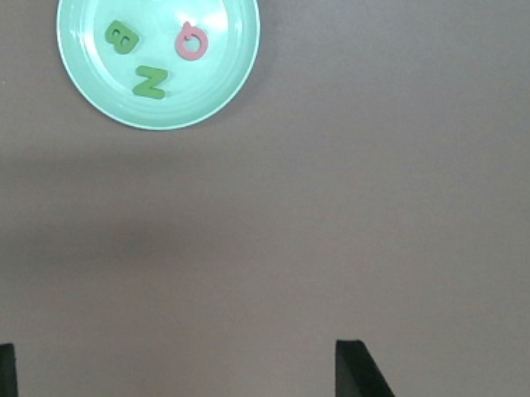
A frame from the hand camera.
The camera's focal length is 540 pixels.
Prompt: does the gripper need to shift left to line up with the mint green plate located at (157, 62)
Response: Yes.

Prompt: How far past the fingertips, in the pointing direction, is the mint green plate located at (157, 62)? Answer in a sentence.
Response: The approach depth from the fingertips to the mint green plate located at (157, 62) is about 40 cm.

